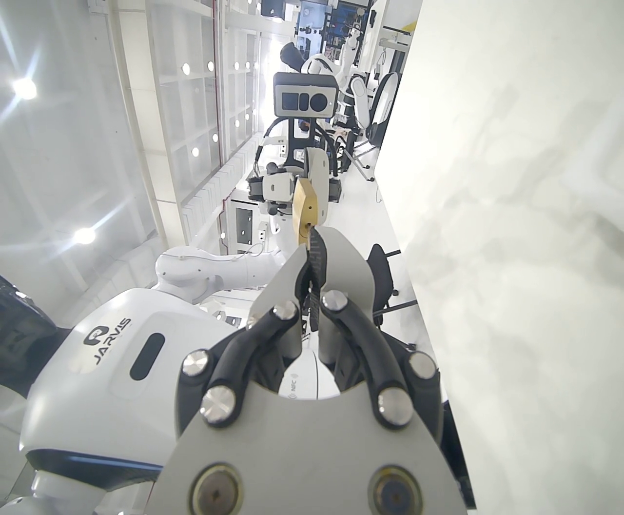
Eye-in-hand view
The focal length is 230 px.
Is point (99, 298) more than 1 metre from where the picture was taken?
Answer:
Yes
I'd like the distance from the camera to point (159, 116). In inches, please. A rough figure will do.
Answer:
125 inches
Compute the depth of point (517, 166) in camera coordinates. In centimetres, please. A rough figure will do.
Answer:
26 centimetres
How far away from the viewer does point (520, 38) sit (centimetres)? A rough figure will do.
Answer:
26 centimetres
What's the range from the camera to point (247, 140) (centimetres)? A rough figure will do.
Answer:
602 centimetres
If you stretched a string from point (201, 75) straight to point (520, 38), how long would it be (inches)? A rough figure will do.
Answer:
218 inches
